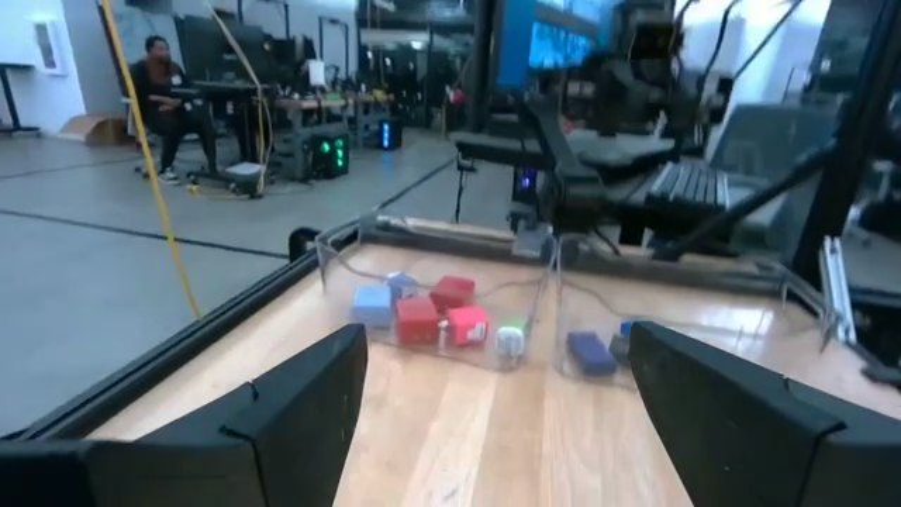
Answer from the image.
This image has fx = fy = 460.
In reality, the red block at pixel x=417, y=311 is 4 cm wide.
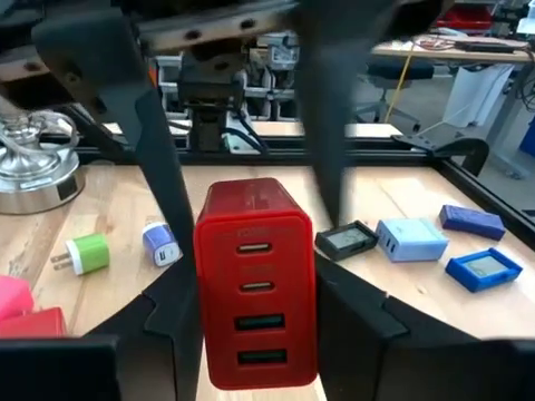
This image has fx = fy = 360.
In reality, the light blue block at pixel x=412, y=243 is 5 cm wide.
